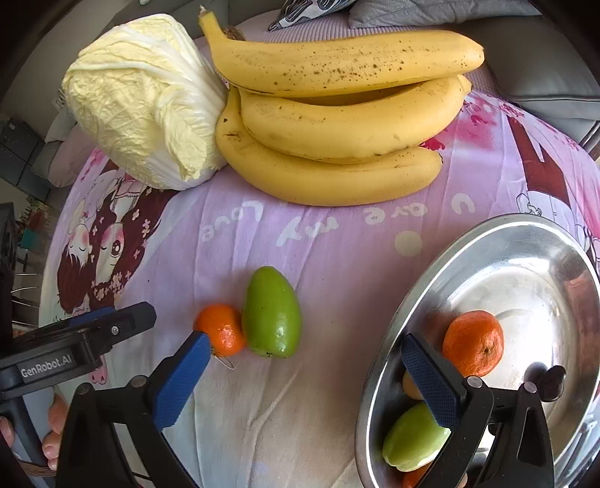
Not the length, the width: how wide is the green fruit seen at column 272, row 317?
=> 3.5 centimeters
What's the overall length of the green fruit seen at column 272, row 317?
=> 5.4 centimeters
For this image, determine the depth of the tangerine seen at column 219, row 321.
=> 13.3 centimeters
distance the green fruit seen at column 272, row 317 and the cloth seen at column 272, row 422
=> 8.2 centimeters
